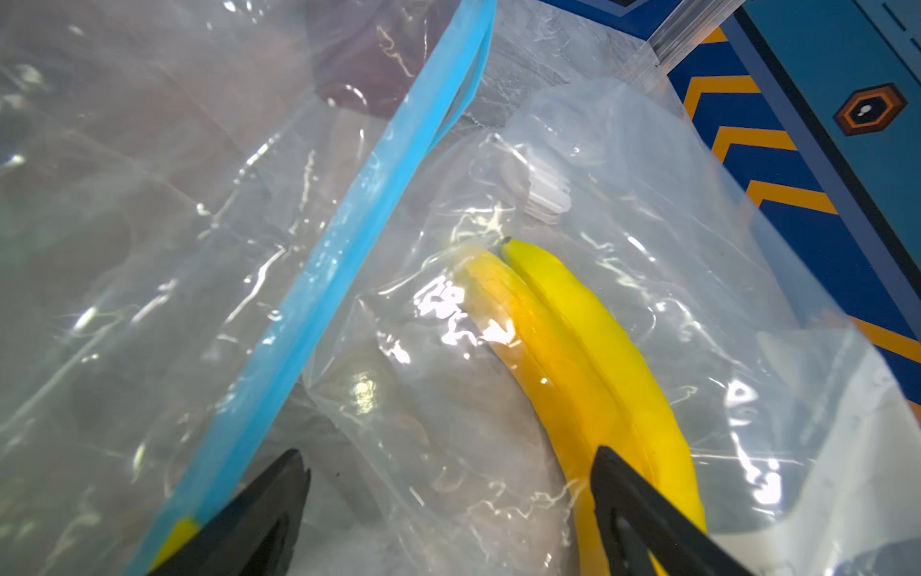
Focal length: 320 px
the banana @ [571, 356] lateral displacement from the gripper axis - right 6 cm
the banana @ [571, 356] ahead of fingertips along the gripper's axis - 7 cm
